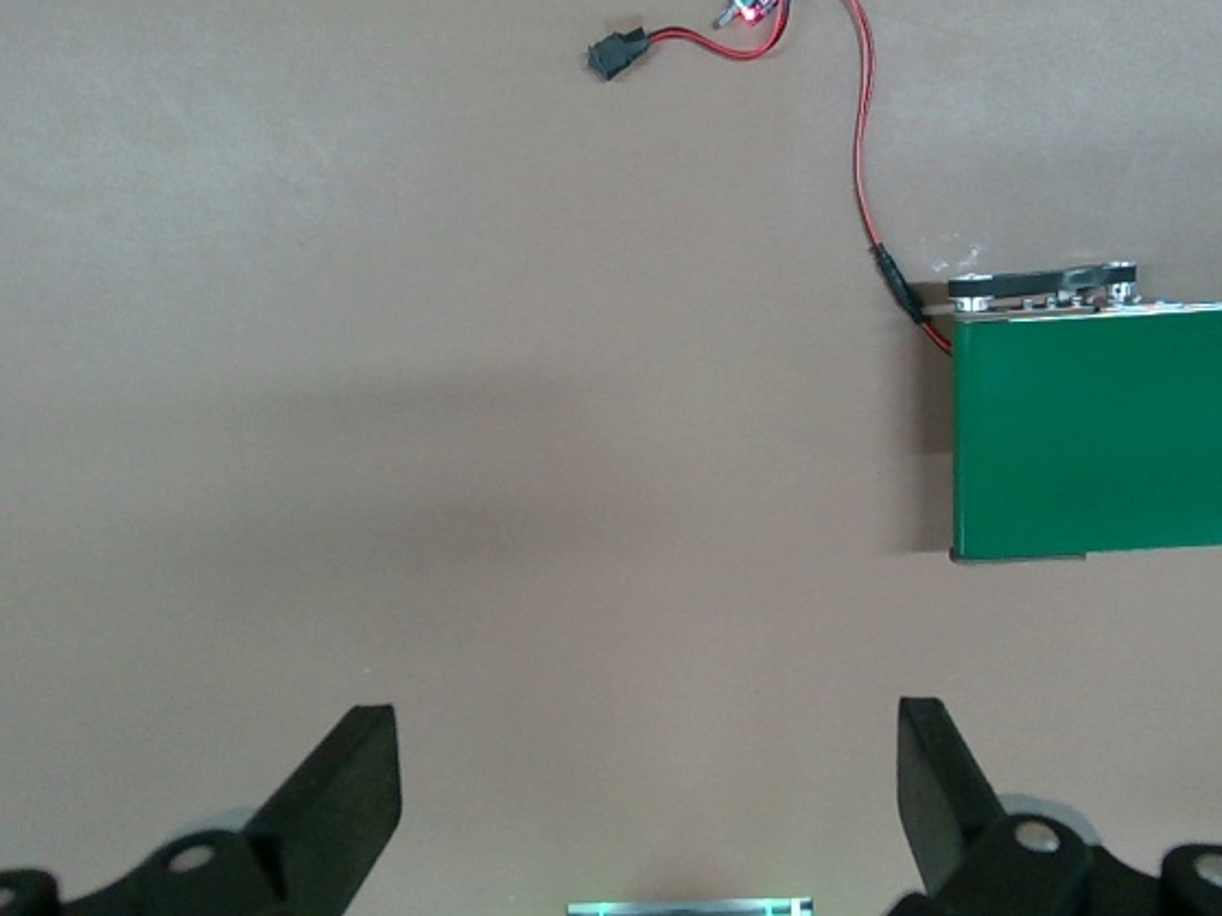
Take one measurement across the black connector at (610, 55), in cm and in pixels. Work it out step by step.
Physical span ≈ 3.9 cm
Edge pixels: (593, 69), (643, 31)
Apparent span = √((643 - 593)² + (69 - 31)²) = 63 px
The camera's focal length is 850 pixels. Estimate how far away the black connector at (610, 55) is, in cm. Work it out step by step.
Depth = focal length · physical span / apparent span = 850 · 3.9 / 63 = 52.6 cm
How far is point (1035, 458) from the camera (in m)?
0.513
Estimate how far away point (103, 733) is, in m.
0.636
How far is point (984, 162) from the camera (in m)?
0.543
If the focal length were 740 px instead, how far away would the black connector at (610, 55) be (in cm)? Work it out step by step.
Depth = focal length · physical span / apparent span = 740 · 3.9 / 63 = 45.8 cm
